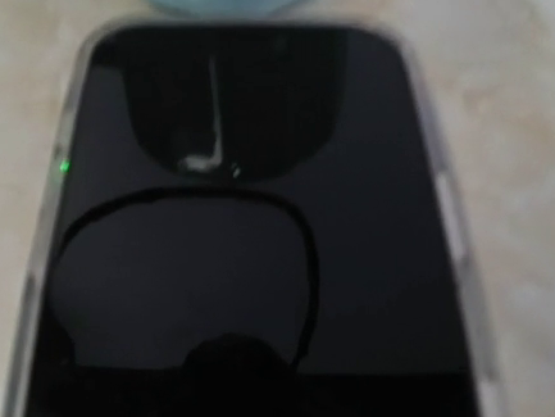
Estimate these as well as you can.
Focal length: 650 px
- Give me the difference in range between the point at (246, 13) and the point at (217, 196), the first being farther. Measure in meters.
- ~0.067 m.
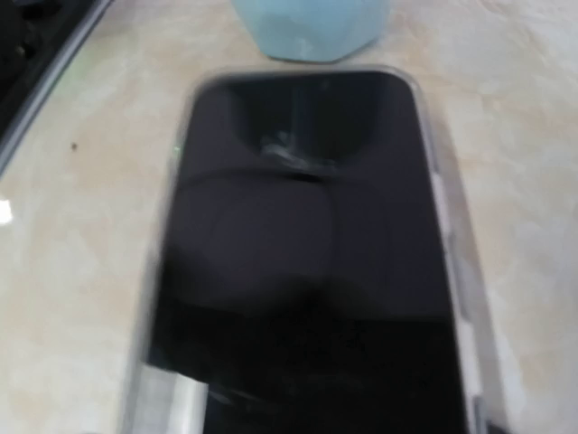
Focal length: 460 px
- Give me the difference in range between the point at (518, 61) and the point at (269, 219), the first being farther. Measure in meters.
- ~0.057 m.
